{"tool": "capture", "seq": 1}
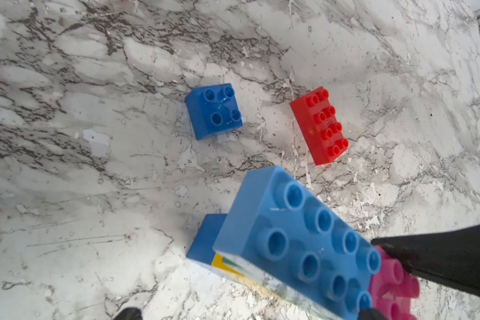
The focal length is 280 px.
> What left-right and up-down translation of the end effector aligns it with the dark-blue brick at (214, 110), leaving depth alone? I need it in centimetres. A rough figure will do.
2 left; 3 up
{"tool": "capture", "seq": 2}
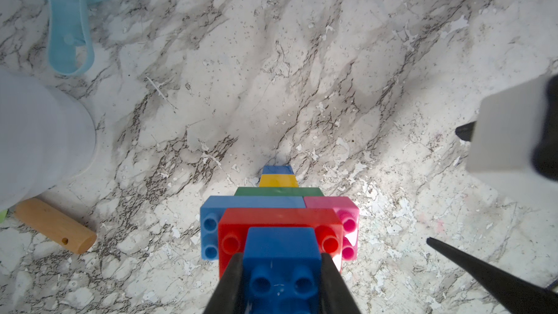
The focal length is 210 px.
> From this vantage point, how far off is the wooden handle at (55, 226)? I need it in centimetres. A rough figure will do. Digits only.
21
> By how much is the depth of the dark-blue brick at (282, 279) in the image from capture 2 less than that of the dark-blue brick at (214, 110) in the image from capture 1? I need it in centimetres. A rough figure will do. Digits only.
13
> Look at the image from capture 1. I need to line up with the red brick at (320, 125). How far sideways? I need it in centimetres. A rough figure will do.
7 right
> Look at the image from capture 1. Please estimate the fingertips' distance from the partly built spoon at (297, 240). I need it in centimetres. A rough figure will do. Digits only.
3
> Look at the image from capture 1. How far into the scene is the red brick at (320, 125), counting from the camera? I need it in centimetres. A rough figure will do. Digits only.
26
